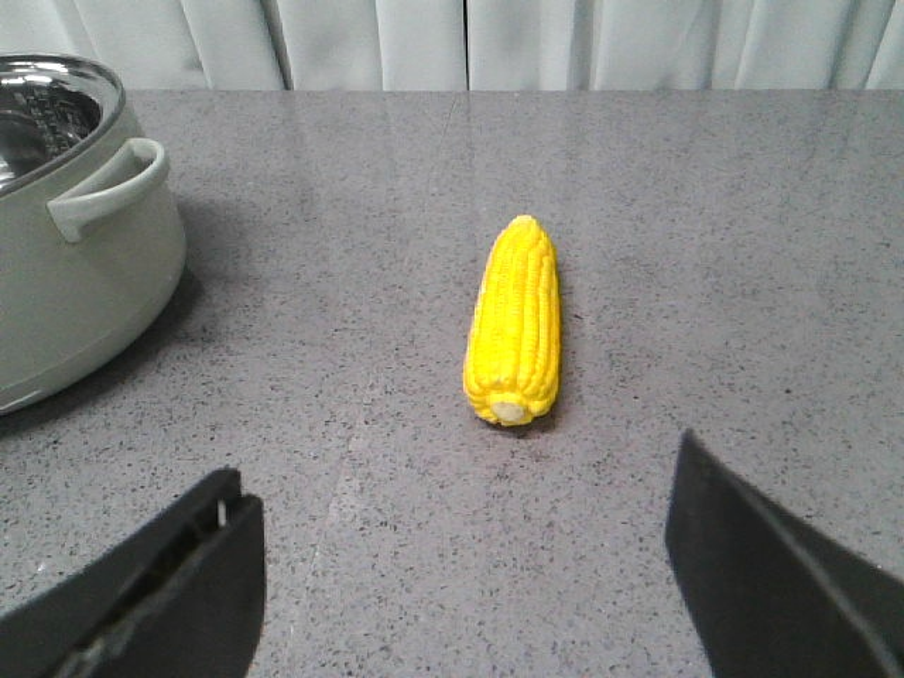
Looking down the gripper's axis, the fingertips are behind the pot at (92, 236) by 26.5 cm.
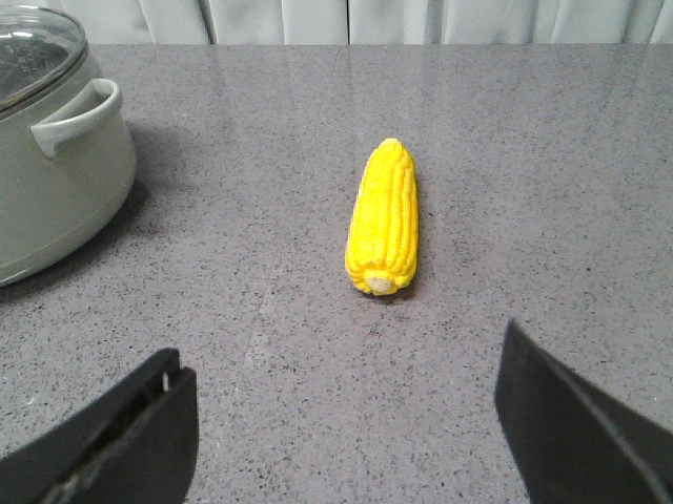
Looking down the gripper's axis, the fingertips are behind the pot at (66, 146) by 26.5 cm.
